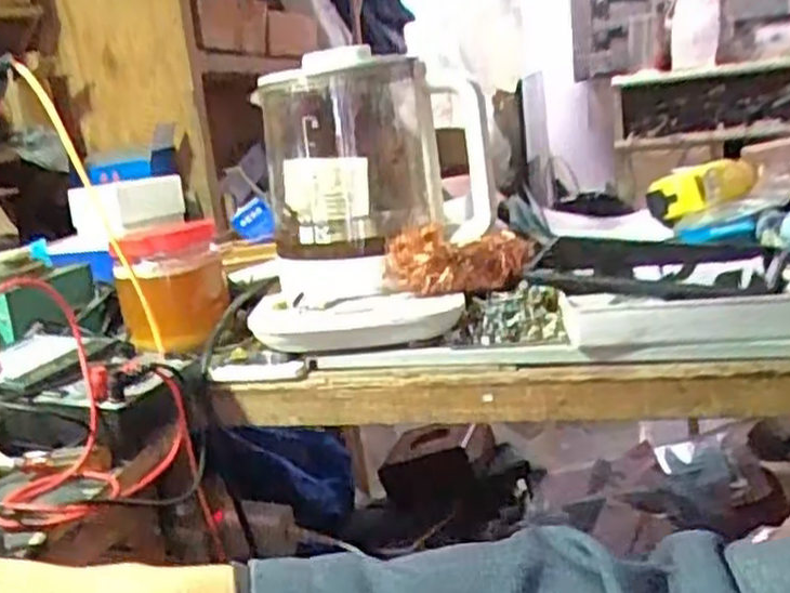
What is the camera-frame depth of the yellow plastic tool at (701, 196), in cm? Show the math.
Edge pixels: (647, 208), (754, 166)
Physical span across the line of sight ≈ 9.6 cm
Span in the image = √((754 − 647)² + (208 − 166)²) = 115 px
Focal length ≈ 830 px
Distance from the camera = focal length × physical span / span in the image = 830 × 9.6 / 115 = 69.3 cm
